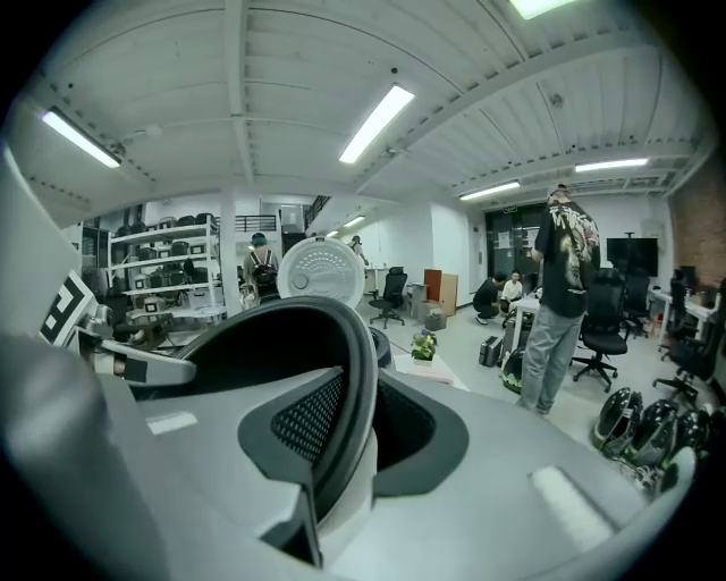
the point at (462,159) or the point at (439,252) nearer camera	the point at (462,159)
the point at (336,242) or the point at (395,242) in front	the point at (336,242)
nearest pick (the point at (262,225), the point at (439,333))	the point at (439,333)
